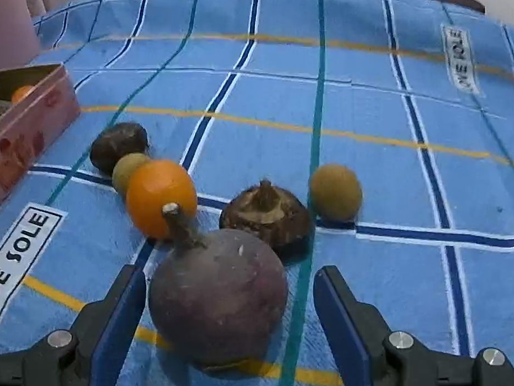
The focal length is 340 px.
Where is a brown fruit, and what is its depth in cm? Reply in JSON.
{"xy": [268, 215], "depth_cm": 14.7}
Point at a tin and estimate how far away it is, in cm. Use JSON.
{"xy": [3, 146], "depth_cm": 19.7}
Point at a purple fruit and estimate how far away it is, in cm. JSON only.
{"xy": [218, 295], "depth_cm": 9.9}
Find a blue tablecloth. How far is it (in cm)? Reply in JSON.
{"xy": [417, 113], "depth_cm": 23.3}
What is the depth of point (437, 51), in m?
0.288
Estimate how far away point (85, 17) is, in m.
0.431
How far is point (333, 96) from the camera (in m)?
0.256
